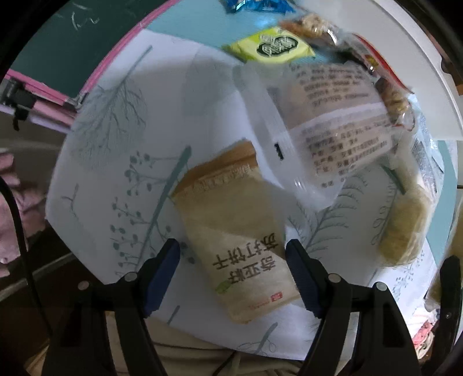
Query: Width across the brown paper cracker packet near (222, 202), please.
Result: 0.055 m
Query: How distant is the green packet near (256, 44) from the brown paper cracker packet near (222, 202)?
Result: 0.123 m
Query: Give me the range from the camera to the brown paper cracker packet near (222, 202).
Result: 0.109 m
